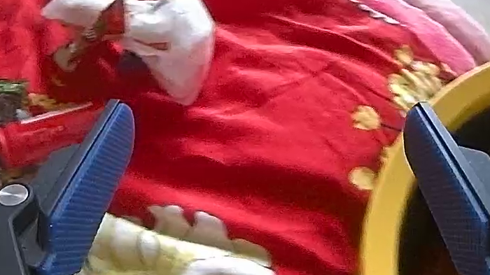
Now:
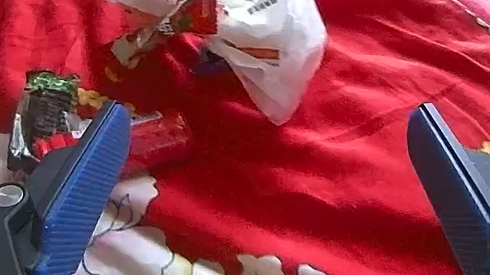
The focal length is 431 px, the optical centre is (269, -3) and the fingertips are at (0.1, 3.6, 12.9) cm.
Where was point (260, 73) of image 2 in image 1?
[156, 60]
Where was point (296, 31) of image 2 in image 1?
[182, 24]
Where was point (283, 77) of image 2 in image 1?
[176, 62]
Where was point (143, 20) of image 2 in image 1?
[75, 31]
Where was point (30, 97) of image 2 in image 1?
out of view
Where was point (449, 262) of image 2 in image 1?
[331, 209]
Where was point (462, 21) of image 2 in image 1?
[347, 8]
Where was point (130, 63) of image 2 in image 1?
[69, 67]
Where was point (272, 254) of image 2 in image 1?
[175, 204]
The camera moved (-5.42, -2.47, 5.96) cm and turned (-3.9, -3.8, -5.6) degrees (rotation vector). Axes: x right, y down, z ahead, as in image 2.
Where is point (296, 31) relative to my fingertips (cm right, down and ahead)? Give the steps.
In image 1: (182, 24)
Lens distortion: small
Without the rotation = (182, 24) rotated by (3.9, 3.8, 5.6) degrees = (211, -13)
Shift in x = 211 - 296 = -85 px
Pixels from centre = 211 - 269 = -58 px
Depth = (focal length * move right - pixels from centre * move ahead) / shift = (431 * (-5.42) - (-58) * 5.96) / (-85) = (-2336.02 - (-345.68)) / (-85) = -1990.34 / (-85) = 23.4 cm
Right of the camera = (x - centre x) * depth / focal length = (296 - 269) * 23.4 / 431 = 1.5 cm
Down from the camera = (y - centre y) * depth / focal length = (31 - (-3)) * 23.4 / 431 = 1.8 cm
Offset = (right, down, depth) - fingertips = (1.5, 1.8, 23.4) - (0.1, 3.6, 12.9) = (1.4, -1.8, 10.5) cm
Between the fingers? no
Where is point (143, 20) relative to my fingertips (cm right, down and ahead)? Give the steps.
In image 1: (75, 31)
Lens distortion: large, but it mostly cancels out here
Without the rotation = (75, 31) rotated by (3.9, 3.8, 5.6) degrees = (108, -16)
Shift in y = -16 - 20 = -36 px
Pixels from centre = -16 - (-3) = -13 px
Depth = (focal length * move down - pixels from centre * move ahead) / shift = (431 * (-2.47) - (-13) * 5.96) / (-36) = (-1064.57 - (-77.48)) / (-36) = -987.09 / (-36) = 27.4 cm
Right of the camera: about -8.2 cm
Down from the camera: about 1.5 cm
Offset = (right, down, depth) - fingertips = (-8.2, 1.5, 27.4) - (0.1, 3.6, 12.9) = (-8.3, -2.1, 14.5) cm
Between the fingers? no
